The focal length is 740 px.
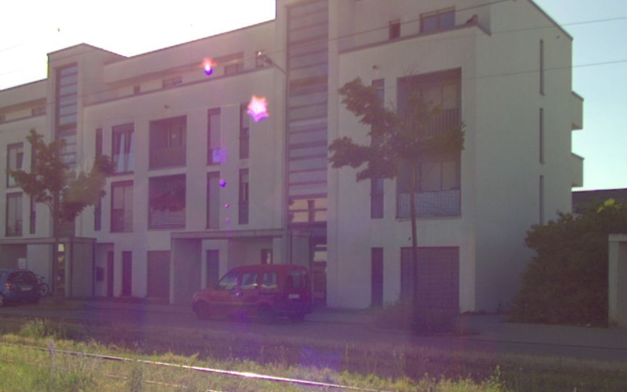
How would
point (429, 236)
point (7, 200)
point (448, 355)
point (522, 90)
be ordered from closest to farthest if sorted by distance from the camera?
point (448, 355) < point (429, 236) < point (522, 90) < point (7, 200)

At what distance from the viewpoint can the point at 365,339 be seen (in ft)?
55.2

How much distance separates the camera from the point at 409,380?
387 inches

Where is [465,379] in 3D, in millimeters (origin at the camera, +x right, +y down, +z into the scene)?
(2045, 2436, 10209)

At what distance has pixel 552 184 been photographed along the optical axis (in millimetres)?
33829

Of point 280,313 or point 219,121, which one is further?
point 219,121

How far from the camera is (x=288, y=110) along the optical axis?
26.7 metres

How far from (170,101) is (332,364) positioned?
25359mm

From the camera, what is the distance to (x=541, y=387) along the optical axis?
9.68 metres

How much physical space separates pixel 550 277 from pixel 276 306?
28.5 ft

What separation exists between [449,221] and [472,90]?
4.50 meters

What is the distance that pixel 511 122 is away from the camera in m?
29.8

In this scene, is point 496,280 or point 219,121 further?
point 219,121

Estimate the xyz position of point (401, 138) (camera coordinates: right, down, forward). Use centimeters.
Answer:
(220, -140, 1958)

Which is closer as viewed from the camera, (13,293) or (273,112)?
(13,293)

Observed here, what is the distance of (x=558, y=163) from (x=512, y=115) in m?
6.13

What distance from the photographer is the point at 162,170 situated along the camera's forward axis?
114ft

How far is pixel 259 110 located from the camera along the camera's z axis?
31.9 m

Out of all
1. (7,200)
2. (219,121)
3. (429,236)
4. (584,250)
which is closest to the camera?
(584,250)

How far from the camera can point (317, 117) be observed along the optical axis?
30.5m

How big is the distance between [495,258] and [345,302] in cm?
570

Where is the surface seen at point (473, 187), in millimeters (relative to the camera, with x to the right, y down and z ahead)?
(5438, -254, 26491)

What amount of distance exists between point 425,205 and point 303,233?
14.7 feet
